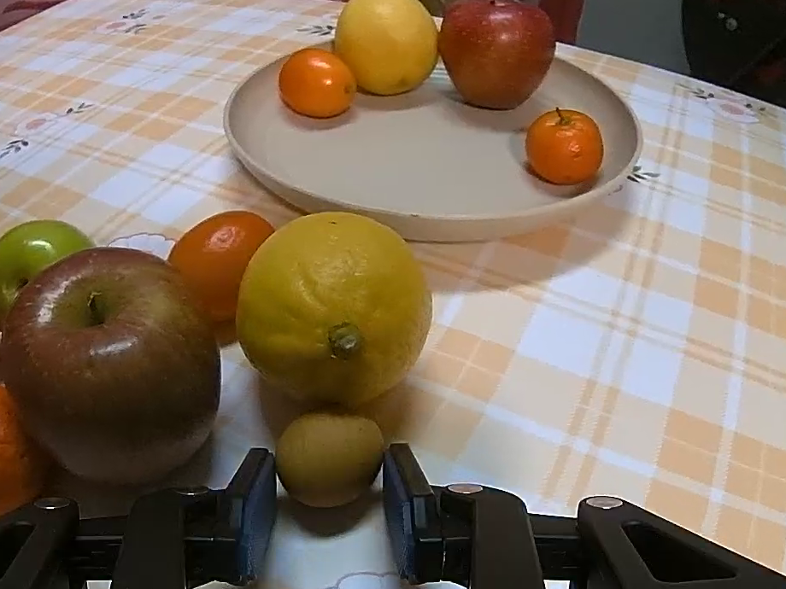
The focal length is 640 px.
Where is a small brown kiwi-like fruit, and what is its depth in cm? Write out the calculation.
Pixel: (326, 452)
Edges: (330, 411), (330, 506)
Span in pixels = 506 - 411 = 95 px
Real span ≈ 2.2 cm
Depth = focal length · real span / span in pixels = 640 · 2.2 / 95 = 14.8 cm
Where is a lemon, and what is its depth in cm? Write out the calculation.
Pixel: (337, 310)
Edges: (238, 296), (431, 319)
Span in pixels = √((431 - 238)² + (319 - 296)²) = 194 px
Real span ≈ 4.5 cm
Depth = focal length · real span / span in pixels = 640 · 4.5 / 194 = 14.8 cm
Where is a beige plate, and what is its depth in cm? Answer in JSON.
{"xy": [436, 167], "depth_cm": 28.0}
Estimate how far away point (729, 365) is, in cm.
19.2
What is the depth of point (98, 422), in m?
0.14
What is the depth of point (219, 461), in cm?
18.2
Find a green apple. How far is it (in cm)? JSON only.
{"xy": [38, 244], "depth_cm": 19.3}
